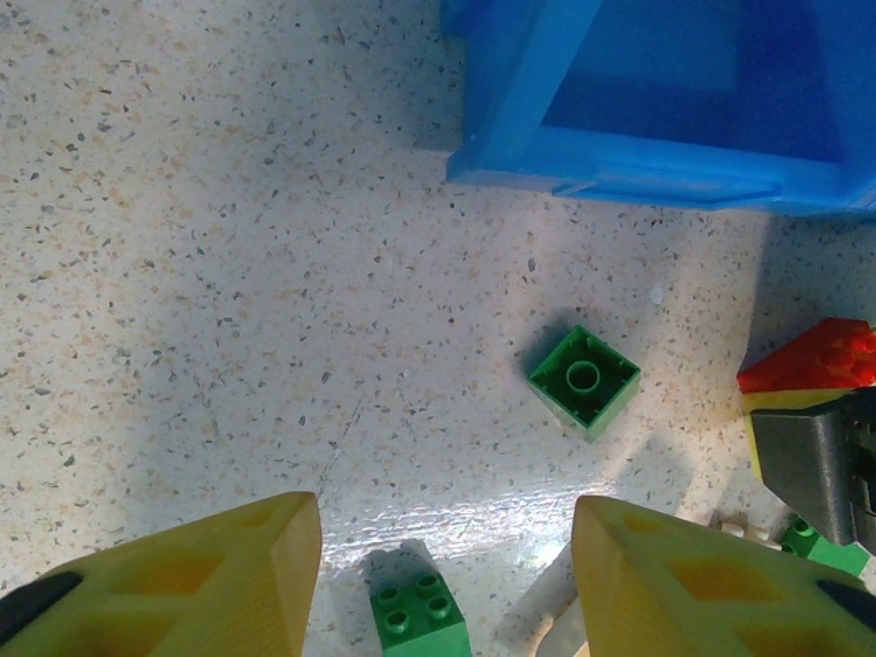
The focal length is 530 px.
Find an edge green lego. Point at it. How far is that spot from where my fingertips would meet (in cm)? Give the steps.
Where the fingertips would meet: at (445, 523), depth: about 9.3 cm
Edge green lego: at (585, 379), depth: about 21.3 cm
Forward = object depth - fingertip depth = 21.3 - 9.3 = 12.0 cm
Right of the fingertips: about 5.8 cm
Down from the fingertips: about -1.3 cm
Distance = sqrt(forward^2 + right^2 + down^2) = sqrt(12.0^2 + 5.8^2 + (-1.3)^2) = 13.4 cm
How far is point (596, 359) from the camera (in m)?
0.22
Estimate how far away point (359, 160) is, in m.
0.20
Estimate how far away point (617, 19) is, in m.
0.22
